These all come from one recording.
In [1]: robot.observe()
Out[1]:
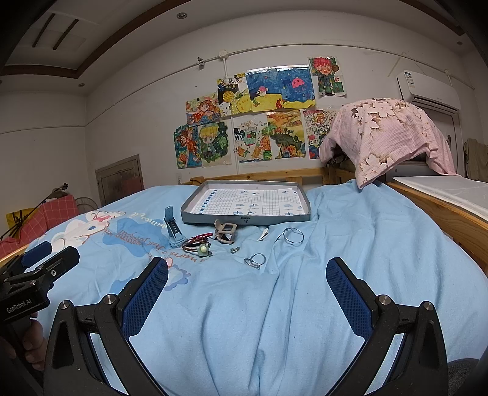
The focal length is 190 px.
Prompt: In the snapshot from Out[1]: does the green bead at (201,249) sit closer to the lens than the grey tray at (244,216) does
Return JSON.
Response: {"result": true}

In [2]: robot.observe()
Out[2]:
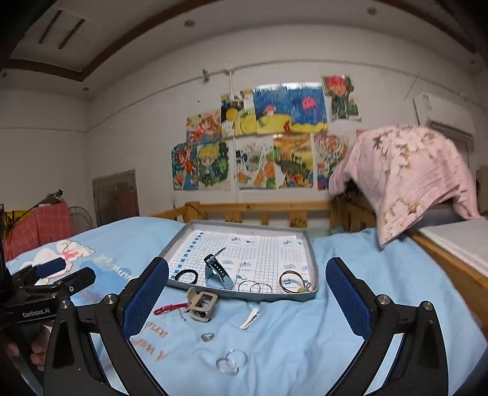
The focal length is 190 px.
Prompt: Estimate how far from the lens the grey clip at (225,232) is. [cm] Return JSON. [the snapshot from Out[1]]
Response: {"result_cm": 41.3}

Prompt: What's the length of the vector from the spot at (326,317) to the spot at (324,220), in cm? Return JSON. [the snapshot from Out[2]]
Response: {"result_cm": 102.3}

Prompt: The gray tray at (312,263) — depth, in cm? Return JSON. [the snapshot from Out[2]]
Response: {"result_cm": 39.0}

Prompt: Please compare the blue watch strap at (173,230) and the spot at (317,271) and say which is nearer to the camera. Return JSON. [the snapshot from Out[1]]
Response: {"result": "spot at (317,271)"}

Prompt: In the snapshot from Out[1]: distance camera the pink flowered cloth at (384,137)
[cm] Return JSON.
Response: {"result_cm": 47.0}

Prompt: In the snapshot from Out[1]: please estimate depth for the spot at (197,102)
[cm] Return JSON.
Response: {"result_cm": 135.4}

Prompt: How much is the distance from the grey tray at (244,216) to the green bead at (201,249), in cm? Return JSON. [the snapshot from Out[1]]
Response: {"result_cm": 15.4}

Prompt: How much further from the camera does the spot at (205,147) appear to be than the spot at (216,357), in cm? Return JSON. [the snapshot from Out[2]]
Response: {"result_cm": 113.4}

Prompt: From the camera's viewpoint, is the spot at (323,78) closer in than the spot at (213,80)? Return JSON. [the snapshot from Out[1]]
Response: {"result": true}

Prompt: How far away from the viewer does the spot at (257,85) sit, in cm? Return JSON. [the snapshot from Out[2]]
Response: {"result_cm": 115.3}

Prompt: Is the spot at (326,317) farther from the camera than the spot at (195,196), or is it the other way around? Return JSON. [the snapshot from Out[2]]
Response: {"result": "spot at (195,196)"}

